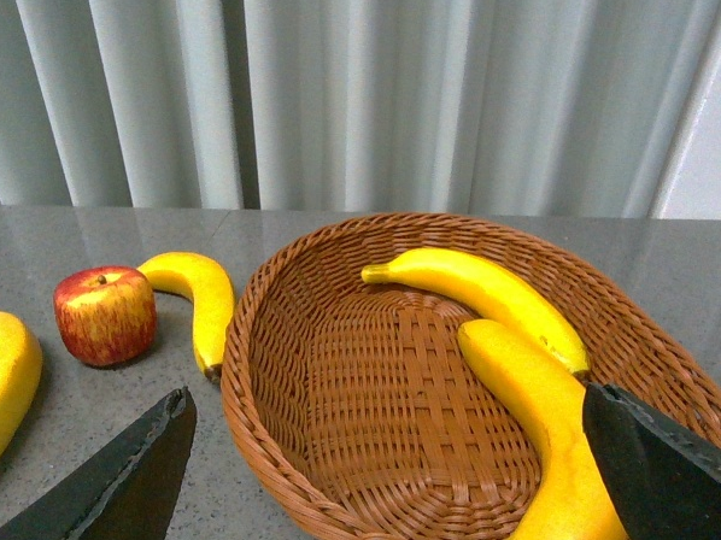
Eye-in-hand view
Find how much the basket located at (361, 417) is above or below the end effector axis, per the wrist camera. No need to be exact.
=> 15 cm down in the tool frame.
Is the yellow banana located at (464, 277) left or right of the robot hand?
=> The yellow banana located at (464, 277)? right.
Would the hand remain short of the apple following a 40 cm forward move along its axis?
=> nope
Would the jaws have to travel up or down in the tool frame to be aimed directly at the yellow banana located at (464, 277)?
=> Move down.
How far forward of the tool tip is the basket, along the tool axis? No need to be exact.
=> Looks like 14 cm.
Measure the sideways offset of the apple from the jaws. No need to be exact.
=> 17 cm left.
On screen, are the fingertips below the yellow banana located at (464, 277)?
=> Yep.
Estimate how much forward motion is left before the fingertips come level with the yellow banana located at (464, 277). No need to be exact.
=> 27 cm in the pointing direction.
